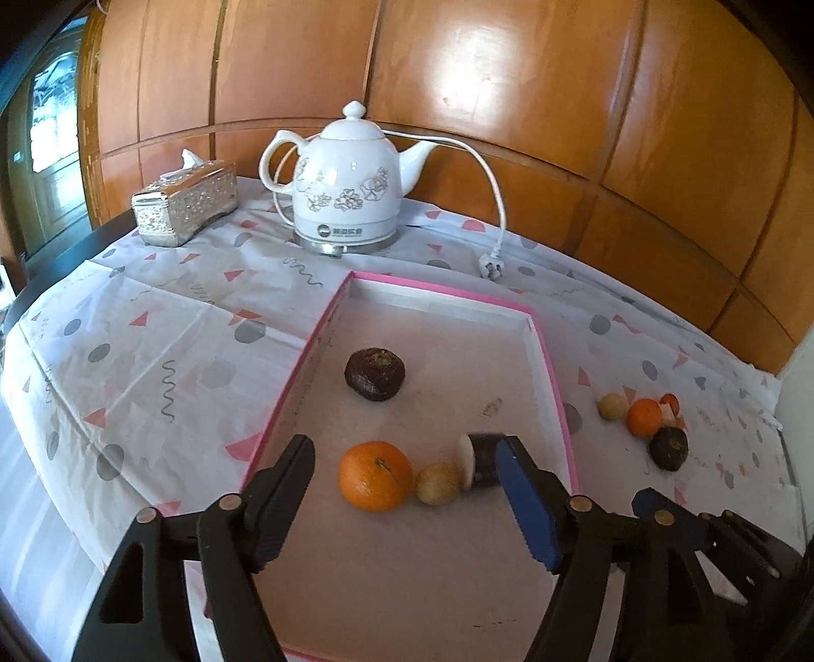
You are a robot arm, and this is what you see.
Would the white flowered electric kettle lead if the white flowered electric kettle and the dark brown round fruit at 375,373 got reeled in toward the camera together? No.
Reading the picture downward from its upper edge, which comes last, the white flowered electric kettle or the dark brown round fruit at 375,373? The dark brown round fruit.
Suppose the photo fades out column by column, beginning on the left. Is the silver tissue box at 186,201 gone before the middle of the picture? Yes.
